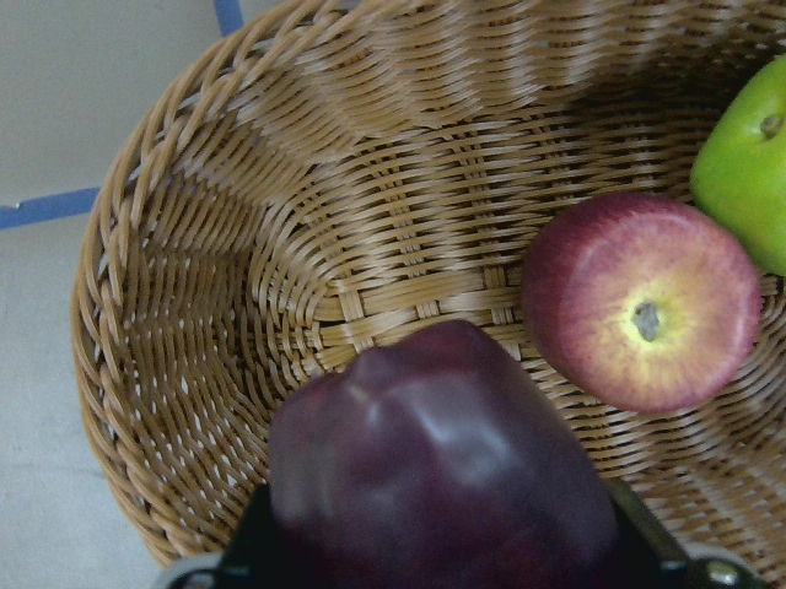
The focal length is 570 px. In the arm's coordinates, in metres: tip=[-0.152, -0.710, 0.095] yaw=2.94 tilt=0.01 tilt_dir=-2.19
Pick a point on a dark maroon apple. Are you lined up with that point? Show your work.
Dark maroon apple: at (426, 469)
Where the gripper would land: (437, 499)
Offset right in the image ~ -0.004 m
Offset up in the image ~ 0.025 m
Image right, in the arm's axes = (cos(yaw), sin(yaw)) = (cos(2.94), sin(2.94)) = (-0.980, 0.200)
Image up, in the arm's axes = (-sin(yaw), cos(yaw)) = (-0.200, -0.980)
Move = offset right * image right + offset up * image up = -0.004 * (-0.980, 0.200) + 0.025 * (-0.200, -0.980) = (-0.001, -0.025) m
Target = tip + move = (-0.152, -0.710) + (-0.001, -0.025) = (-0.153, -0.735) m
Distance to move = sqrt((-0.001)**2 + (-0.025)**2) = 0.025 m
Lined up (within 0.02 m)? 0.025 >= 0.02, so no
